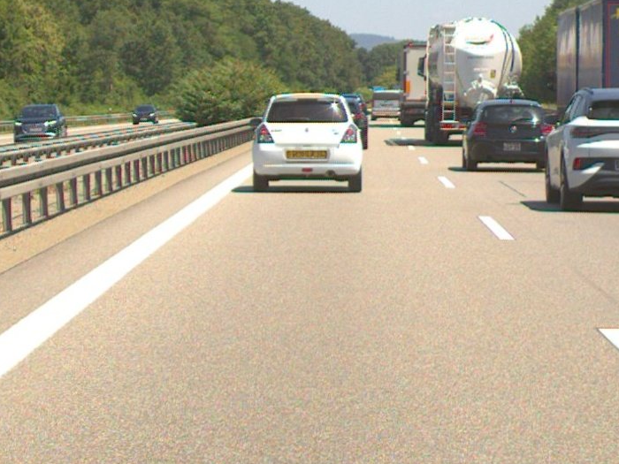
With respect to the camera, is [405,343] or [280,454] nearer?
[280,454]

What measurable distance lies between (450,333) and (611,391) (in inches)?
152

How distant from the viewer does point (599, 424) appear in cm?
1410

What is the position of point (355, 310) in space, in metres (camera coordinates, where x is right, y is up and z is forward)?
(0.32, -0.54, 21.16)

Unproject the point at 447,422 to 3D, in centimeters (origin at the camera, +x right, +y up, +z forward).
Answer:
(64, -88, 1418)

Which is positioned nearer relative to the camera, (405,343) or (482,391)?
(482,391)

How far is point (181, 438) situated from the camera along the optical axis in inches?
526

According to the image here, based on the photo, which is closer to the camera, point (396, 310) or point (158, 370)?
point (158, 370)

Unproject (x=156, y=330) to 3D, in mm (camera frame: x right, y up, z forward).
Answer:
(-977, -627, 19374)

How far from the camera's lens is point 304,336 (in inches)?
743

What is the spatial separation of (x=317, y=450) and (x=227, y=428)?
38.4 inches

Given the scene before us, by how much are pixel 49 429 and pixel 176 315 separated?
22.5ft

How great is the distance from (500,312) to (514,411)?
21.2 ft

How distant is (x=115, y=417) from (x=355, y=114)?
103 ft

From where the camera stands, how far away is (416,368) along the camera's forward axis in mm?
16666

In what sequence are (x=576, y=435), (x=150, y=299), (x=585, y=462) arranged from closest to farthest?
(x=585, y=462), (x=576, y=435), (x=150, y=299)

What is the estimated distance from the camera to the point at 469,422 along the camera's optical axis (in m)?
14.2

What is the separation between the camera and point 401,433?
13644 millimetres

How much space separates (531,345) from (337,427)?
464 cm

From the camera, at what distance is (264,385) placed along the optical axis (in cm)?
1579

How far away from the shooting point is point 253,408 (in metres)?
14.8

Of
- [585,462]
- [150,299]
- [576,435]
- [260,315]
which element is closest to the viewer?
[585,462]

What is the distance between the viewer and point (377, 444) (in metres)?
13.2
